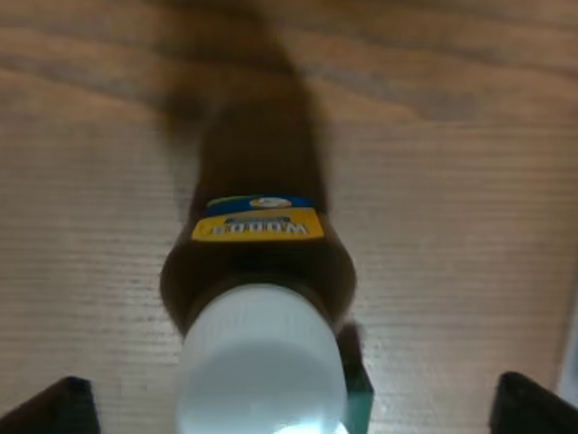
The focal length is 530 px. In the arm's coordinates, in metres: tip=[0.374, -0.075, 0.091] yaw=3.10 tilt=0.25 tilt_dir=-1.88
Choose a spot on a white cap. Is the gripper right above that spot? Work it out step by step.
White cap: pixel (261, 360)
Where the gripper would land: (276, 402)
Offset right in the image ~ -0.004 m
Offset up in the image ~ 0.013 m
Image right, in the arm's axes = (cos(yaw), sin(yaw)) = (cos(3.10), sin(3.10)) = (-0.999, 0.042)
Image up, in the arm's axes = (-sin(yaw), cos(yaw)) = (-0.042, -0.999)
Move = offset right * image right + offset up * image up = -0.004 * (-0.999, 0.042) + 0.013 * (-0.042, -0.999) = (0.003, -0.013) m
New position = tip + move = (0.374, -0.075) + (0.003, -0.013) = (0.377, -0.088) m
Length of the move = sqrt(0.003**2 + (-0.013)**2) = 0.013 m
Lined up (within 0.02 m)? 0.013 < 0.02, so yes
